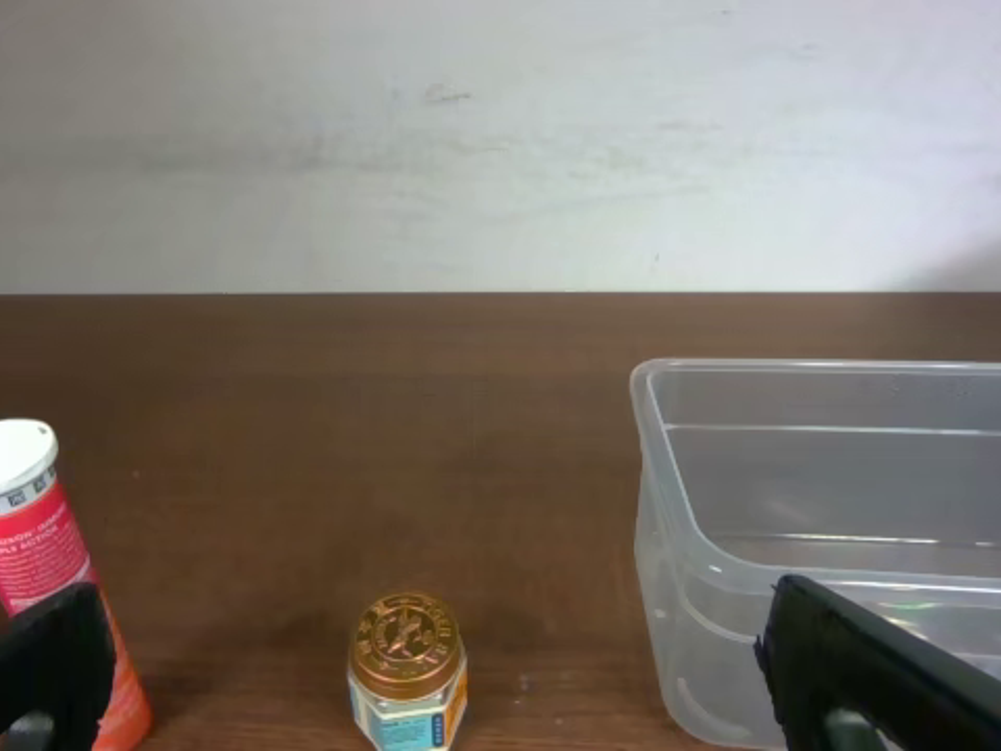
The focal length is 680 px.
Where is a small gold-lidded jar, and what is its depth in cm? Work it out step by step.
Position in the image: (407, 649)
Opposite edges: (349, 671), (466, 671)
Size in the image = 466 - 349 = 117 px
True size: about 4.2 cm
Distance from the camera = focal length * true size / size in the image = 680 * 4.2 / 117 = 24.4 cm
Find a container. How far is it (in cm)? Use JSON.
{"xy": [893, 478], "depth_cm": 31.5}
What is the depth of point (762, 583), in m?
0.196
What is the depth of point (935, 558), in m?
0.331
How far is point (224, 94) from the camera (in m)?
0.578
